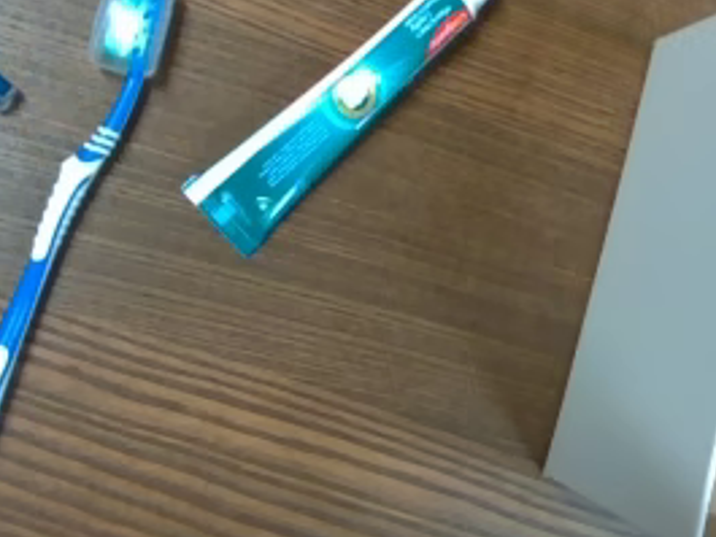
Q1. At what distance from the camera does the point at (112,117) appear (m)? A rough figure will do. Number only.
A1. 0.30

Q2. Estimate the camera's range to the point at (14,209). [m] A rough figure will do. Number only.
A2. 0.30

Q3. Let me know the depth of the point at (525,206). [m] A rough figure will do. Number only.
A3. 0.34

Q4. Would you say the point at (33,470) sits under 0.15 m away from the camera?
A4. nope

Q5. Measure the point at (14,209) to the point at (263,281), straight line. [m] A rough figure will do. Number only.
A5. 0.09

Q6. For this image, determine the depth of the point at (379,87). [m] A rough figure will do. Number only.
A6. 0.31

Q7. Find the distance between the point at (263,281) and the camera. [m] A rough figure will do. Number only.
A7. 0.32

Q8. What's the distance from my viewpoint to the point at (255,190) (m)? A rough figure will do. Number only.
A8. 0.31

